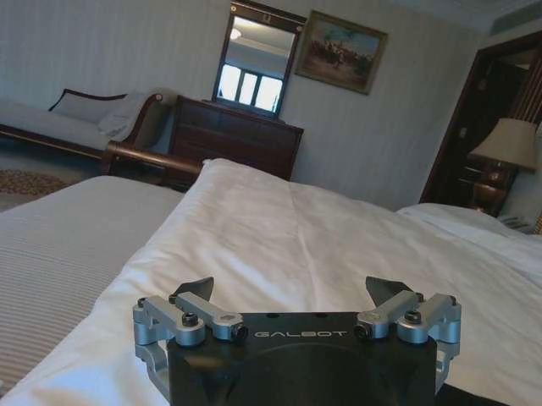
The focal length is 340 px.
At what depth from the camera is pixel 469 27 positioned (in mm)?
3333

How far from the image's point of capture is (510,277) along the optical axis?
3.228 ft

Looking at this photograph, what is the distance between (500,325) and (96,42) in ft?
12.43

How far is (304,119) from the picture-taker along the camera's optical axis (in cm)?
347.2

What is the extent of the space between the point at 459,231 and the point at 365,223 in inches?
20.06

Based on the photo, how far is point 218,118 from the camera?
2.96 meters

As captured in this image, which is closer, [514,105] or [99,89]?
[514,105]

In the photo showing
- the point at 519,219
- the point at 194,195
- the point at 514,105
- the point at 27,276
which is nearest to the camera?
the point at 27,276

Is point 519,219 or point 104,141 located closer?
point 519,219

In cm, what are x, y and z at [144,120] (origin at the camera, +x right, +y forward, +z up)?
(-105.1, 272.3, 71.4)

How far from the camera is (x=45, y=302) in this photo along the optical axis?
61.3 centimetres

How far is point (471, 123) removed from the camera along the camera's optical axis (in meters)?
3.40

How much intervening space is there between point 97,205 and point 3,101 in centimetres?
256.7

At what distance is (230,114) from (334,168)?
1.30 m

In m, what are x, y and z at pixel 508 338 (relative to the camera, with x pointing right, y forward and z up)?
(0.438, 0.617, -0.244)

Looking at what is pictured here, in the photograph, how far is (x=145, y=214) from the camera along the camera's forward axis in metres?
1.16

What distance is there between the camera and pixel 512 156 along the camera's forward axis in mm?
2212

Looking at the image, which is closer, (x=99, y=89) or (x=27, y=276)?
(x=27, y=276)

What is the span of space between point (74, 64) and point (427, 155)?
373.5cm

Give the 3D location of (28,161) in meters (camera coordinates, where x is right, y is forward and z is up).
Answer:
(-2.076, 2.810, 0.396)

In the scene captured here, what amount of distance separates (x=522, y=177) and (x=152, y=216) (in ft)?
8.62

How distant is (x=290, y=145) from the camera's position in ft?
10.02

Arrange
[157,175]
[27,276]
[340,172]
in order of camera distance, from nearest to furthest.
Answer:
[27,276], [157,175], [340,172]
